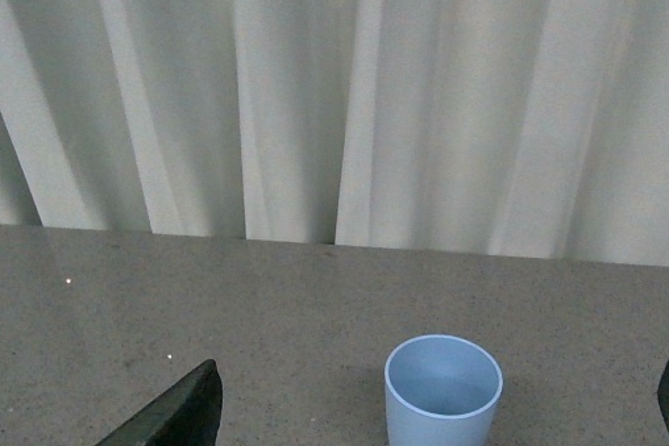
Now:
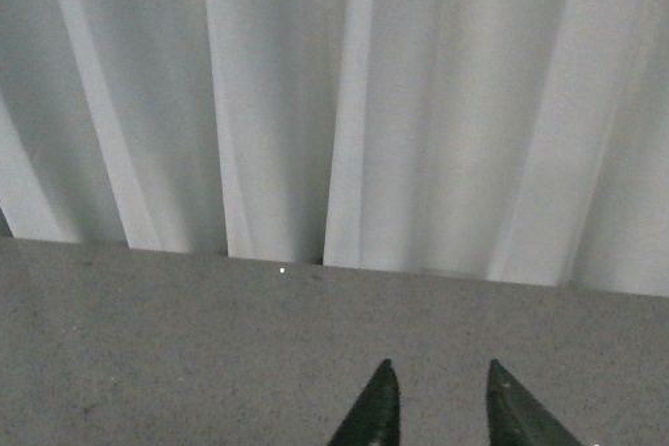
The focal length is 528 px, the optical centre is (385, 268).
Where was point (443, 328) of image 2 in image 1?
[449, 293]
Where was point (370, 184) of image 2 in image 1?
[379, 165]
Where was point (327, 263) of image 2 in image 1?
[339, 243]
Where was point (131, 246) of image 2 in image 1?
[154, 232]
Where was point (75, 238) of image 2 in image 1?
[102, 225]
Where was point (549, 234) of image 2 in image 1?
[544, 208]
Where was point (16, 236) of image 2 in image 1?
[46, 224]
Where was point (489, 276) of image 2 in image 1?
[489, 251]
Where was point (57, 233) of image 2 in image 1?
[85, 221]
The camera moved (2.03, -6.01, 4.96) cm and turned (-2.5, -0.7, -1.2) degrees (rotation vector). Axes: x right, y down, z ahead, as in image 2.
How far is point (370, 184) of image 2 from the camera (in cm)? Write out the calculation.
In image 1: (379, 165)
Lens distortion: small
Without the rotation = (379, 165) rotated by (2.5, 0.7, 1.2) degrees = (388, 141)
Disparity in y = 141 - 184 = -43 px
Pixels from centre = 141 - 268 = -127 px
Depth = (focal length * move down - pixels from centre * move ahead) / disparity = (528 * (-6.01) - (-127) * 4.96) / (-43) = (-3173.28 - (-629.92)) / (-43) = -2543.36 / (-43) = 59.1 cm
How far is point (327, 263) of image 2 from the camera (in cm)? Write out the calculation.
In image 1: (339, 243)
Lens distortion: small
Without the rotation = (339, 243) rotated by (2.5, 0.7, 1.2) degrees = (346, 219)
Disparity in y = 219 - 263 = -44 px
Pixels from centre = 219 - 268 = -49 px
Depth = (focal length * move down - pixels from centre * move ahead) / disparity = (528 * (-6.01) - (-49) * 4.96) / (-44) = (-3173.28 - (-243.04)) / (-44) = -2930.24 / (-44) = 66.6 cm
